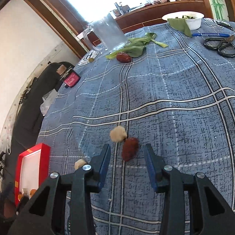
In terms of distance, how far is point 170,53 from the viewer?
7.93 inches

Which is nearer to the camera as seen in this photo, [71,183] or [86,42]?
[71,183]

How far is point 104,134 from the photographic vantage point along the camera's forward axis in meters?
0.186

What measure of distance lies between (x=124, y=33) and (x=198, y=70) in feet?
2.817

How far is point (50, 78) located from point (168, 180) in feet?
4.375

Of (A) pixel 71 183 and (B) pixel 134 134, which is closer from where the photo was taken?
(A) pixel 71 183

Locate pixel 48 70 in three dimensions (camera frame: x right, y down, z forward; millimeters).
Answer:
(-801, -528, 1010)

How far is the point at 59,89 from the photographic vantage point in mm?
434

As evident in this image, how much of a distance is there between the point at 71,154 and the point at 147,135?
6.24 inches

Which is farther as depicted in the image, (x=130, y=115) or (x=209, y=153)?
(x=130, y=115)

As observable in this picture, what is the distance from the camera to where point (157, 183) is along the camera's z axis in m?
0.063

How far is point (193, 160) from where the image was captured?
94 mm

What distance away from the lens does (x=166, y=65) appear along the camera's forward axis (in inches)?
7.43

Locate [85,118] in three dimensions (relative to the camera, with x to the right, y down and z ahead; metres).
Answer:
(-0.066, 0.001, 0.223)

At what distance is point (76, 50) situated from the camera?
1.196m

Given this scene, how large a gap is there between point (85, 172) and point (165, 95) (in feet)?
0.460

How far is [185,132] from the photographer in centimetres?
11.2
